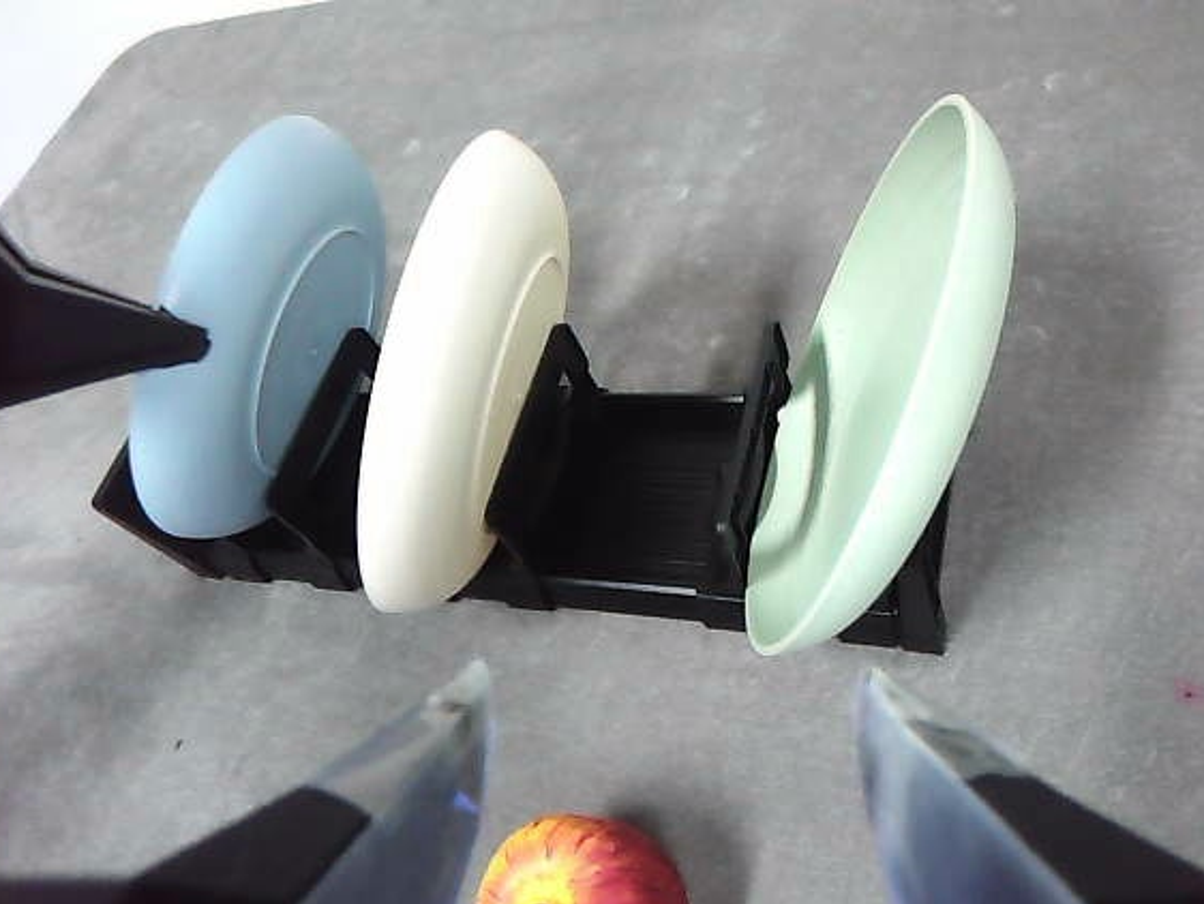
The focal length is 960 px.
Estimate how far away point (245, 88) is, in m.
0.809
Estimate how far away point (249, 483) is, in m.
0.422
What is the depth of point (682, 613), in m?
0.423
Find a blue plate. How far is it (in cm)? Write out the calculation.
Pixel: (264, 322)
Endpoints: (147, 515), (349, 146)
Size in the image = √((349 - 147)² + (515 - 146)²) = 421 px
True size ≈ 18.4 cm
Depth = focal length · true size / size in the image = 960 · 18.4 / 421 = 42.0 cm
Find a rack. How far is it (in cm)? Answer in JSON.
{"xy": [641, 504], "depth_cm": 46.2}
